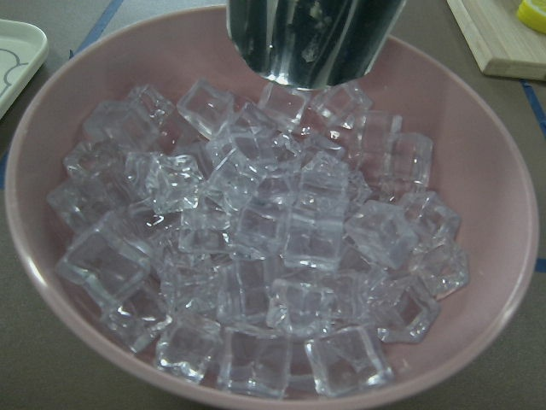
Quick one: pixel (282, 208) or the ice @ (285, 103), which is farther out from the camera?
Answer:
It would be the ice @ (285, 103).
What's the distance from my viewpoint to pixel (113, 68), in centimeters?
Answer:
Pixel (113, 68) sits about 19.0 centimeters away.
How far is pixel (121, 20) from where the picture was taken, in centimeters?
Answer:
That's 36.2 centimeters.
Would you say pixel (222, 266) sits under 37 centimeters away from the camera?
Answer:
Yes.
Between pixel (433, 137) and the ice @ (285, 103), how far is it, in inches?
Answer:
That's roughly 3.3 inches.
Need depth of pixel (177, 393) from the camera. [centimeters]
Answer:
Its depth is about 10.4 centimeters.
